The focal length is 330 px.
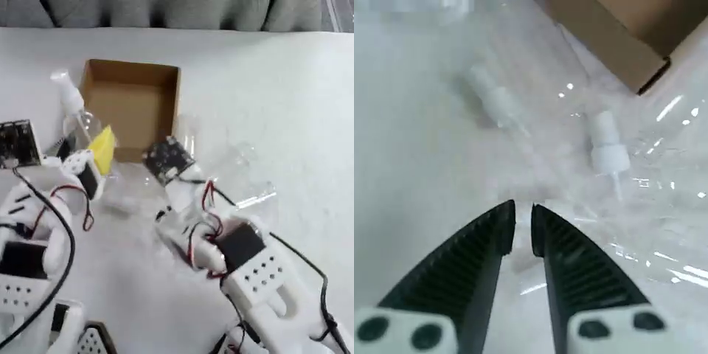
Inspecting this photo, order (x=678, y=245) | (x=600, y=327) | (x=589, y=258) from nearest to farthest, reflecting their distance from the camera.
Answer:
1. (x=600, y=327)
2. (x=589, y=258)
3. (x=678, y=245)

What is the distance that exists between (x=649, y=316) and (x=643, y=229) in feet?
0.538

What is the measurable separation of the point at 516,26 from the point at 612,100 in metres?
0.092

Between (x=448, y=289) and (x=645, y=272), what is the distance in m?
0.176

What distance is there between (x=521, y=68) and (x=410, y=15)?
9.5 centimetres

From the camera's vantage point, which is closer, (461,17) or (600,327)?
(600,327)

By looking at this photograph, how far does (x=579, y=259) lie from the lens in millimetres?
105

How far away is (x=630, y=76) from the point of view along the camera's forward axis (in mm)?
231

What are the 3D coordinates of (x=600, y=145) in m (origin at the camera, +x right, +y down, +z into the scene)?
(0.051, -0.023, 0.240)

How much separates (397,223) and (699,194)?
0.217 meters

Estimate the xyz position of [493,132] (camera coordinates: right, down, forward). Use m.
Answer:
(-0.028, -0.033, 0.245)

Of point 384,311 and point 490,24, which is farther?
point 490,24

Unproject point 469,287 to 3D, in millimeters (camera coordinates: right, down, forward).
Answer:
(-17, 30, 93)

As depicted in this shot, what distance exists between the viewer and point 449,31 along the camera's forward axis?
255 mm

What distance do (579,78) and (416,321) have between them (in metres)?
0.214

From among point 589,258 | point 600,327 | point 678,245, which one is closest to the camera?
point 600,327

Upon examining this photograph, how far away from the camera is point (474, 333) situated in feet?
0.290

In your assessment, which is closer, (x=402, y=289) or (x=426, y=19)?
(x=402, y=289)

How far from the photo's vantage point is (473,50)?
0.831 ft

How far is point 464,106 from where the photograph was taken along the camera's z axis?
0.247 m

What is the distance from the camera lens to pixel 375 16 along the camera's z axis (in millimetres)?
257

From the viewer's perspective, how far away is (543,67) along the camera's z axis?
0.251 meters

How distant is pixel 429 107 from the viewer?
0.811 feet
